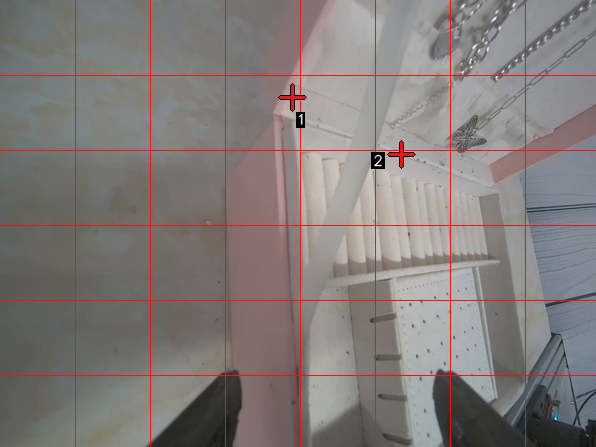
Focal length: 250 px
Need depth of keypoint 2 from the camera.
14.6 centimetres.
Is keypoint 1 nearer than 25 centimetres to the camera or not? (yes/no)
Yes.
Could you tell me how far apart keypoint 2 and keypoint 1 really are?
7.6 centimetres.
